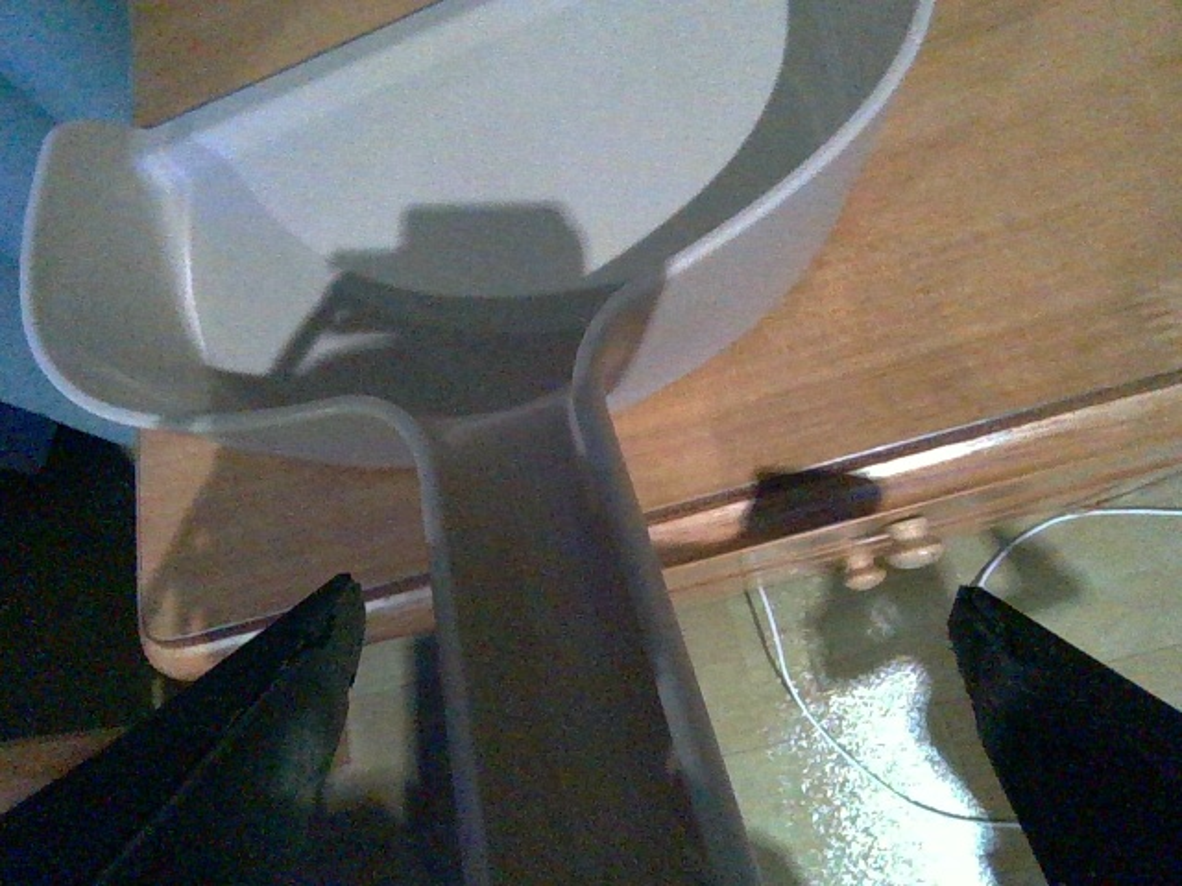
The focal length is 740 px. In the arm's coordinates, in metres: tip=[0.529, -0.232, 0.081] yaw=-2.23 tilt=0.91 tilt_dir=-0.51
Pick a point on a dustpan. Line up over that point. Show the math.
Dustpan: at (519, 167)
Where the gripper would land: (654, 608)
Gap right in the image ≈ -0.040 m
Gap up in the image ≈ 0.131 m
Image right, in the arm's axes = (cos(yaw), sin(yaw)) = (cos(-2.23), sin(-2.23)) = (-0.612, -0.790)
Image up, in the arm's axes = (-sin(yaw), cos(yaw)) = (0.790, -0.612)
Move = gap right × image right + gap up × image up = -0.040 × (-0.612, -0.790) + 0.131 × (0.790, -0.612) = (0.128, -0.049) m
Goal = tip + move = (0.529, -0.232) + (0.128, -0.049) = (0.657, -0.281) m
Length of the move = √(0.128² + (-0.049)²) = 0.137 m
Already lined up (within 0.02 m)? 0.137 ≥ 0.02, so no
